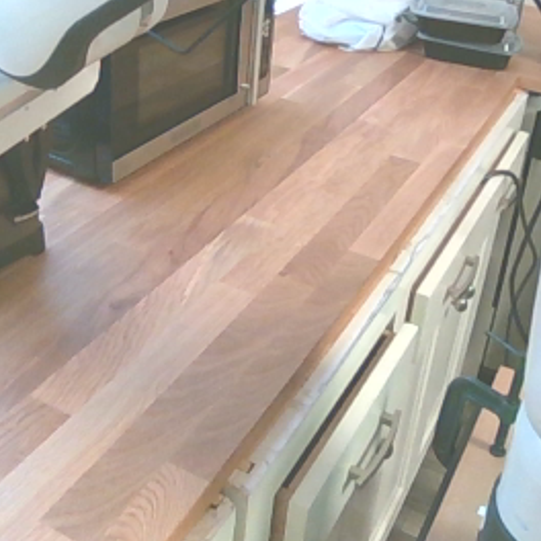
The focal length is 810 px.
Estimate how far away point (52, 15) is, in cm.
59.5
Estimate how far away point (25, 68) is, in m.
0.62
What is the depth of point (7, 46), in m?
0.61
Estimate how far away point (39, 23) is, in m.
0.60
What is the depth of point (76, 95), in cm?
86.6
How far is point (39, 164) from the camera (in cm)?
86.2
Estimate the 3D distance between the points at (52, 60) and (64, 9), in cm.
4.4
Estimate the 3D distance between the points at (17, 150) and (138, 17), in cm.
24.0
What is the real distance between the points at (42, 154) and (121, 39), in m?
0.24
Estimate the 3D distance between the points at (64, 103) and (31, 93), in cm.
5.9
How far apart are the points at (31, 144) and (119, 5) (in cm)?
31.0
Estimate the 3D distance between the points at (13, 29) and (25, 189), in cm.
31.0
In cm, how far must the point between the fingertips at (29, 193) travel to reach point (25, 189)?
1.7
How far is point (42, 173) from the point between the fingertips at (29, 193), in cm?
3.3
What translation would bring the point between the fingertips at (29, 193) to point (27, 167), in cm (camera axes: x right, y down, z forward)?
1.3, -3.0, -4.5
